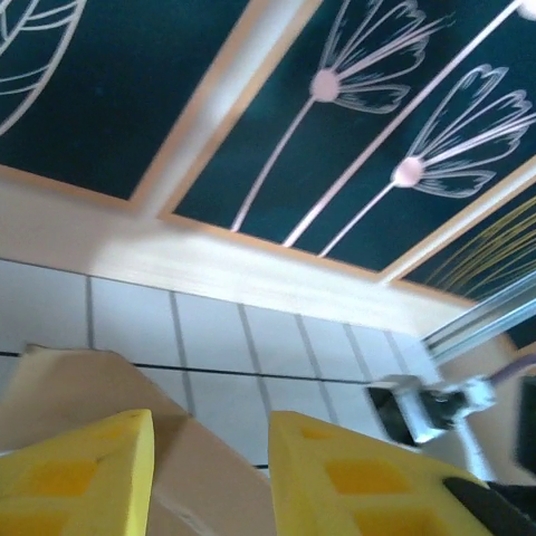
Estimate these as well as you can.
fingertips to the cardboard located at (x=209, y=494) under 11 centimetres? No.
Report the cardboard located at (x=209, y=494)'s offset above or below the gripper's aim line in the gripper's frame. Down by 13.0 centimetres.
